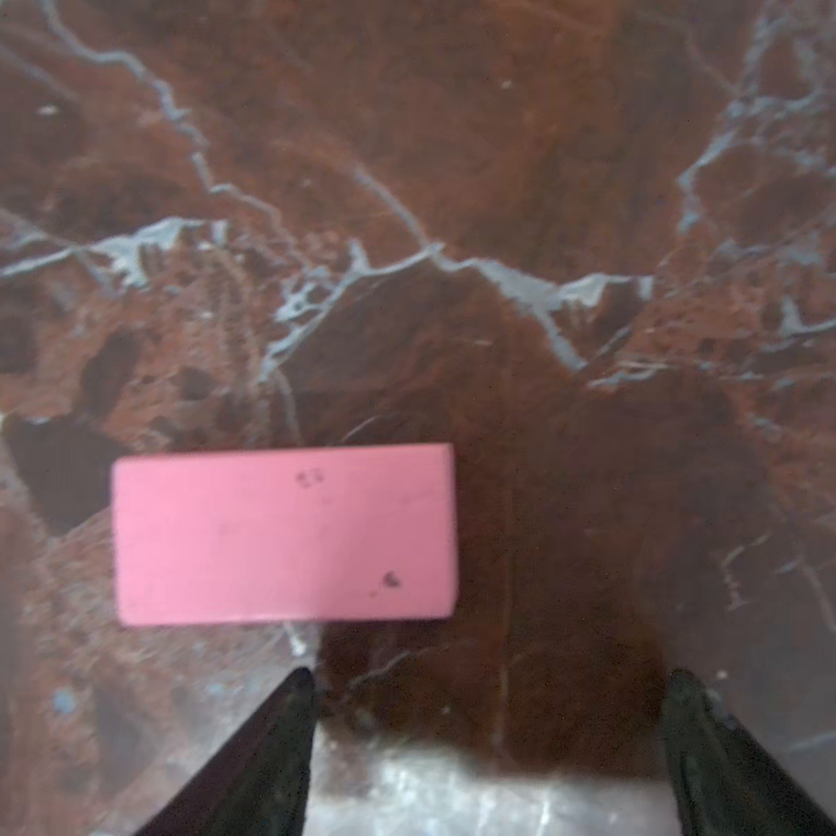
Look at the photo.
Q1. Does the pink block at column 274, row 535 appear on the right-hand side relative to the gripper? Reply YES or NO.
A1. NO

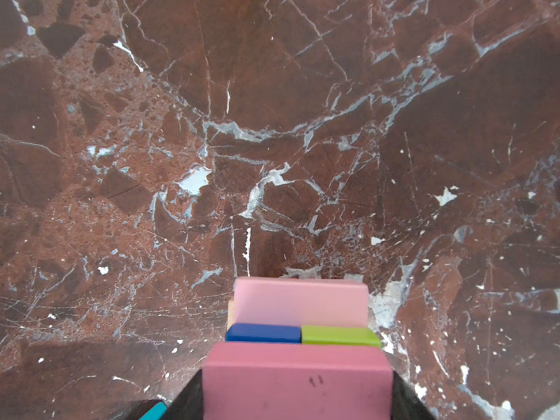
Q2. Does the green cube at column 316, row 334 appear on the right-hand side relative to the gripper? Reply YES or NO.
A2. YES

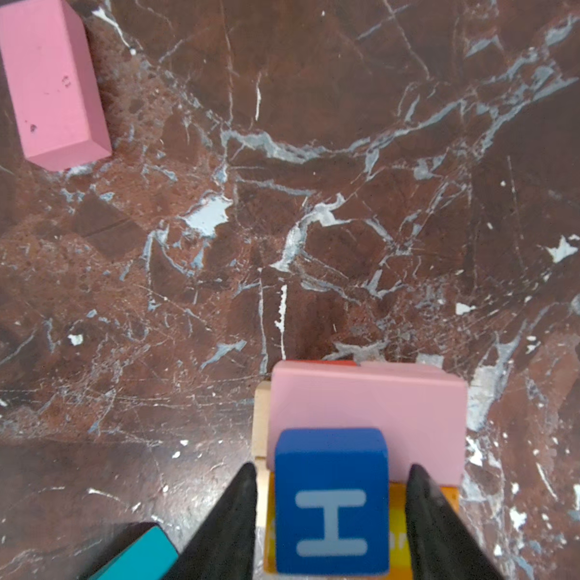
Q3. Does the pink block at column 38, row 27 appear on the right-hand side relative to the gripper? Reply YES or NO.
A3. NO

